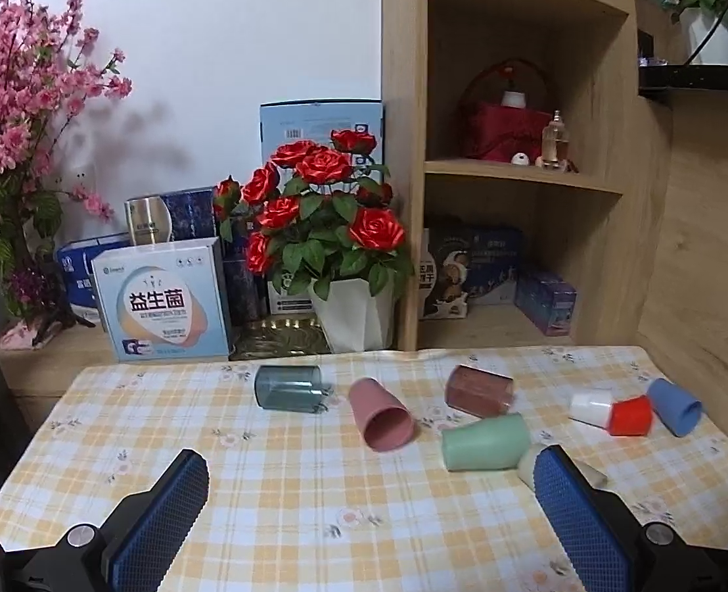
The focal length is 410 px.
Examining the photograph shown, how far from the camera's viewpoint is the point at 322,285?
1.995 ft

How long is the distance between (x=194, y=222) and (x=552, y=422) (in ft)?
2.456

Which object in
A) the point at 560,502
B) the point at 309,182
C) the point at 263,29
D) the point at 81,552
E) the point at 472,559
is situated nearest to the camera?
the point at 81,552

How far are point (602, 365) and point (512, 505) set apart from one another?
0.418 metres

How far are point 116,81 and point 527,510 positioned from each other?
3.264 ft

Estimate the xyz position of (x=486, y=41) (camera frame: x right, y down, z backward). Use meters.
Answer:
(0.282, -0.608, -0.787)

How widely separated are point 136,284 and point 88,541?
739mm

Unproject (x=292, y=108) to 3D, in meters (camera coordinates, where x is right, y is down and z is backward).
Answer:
(-0.151, -0.397, -0.783)

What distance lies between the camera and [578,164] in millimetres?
754

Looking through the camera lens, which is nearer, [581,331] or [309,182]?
[309,182]

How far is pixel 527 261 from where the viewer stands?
96.8 cm

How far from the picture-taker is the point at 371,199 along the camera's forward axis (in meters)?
0.578

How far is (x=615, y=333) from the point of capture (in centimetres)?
73.9

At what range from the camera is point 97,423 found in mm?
517

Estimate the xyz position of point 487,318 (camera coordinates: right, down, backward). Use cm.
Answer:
(29.2, 5.0, -92.4)

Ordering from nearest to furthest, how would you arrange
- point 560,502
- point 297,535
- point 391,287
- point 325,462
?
point 560,502, point 297,535, point 325,462, point 391,287

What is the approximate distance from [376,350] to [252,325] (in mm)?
316

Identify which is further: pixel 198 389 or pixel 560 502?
pixel 198 389

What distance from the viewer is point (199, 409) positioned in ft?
1.864

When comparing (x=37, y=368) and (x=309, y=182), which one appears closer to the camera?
(x=309, y=182)

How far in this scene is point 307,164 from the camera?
526 millimetres

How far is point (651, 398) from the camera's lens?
0.541 m

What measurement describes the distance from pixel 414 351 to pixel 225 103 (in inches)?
27.48
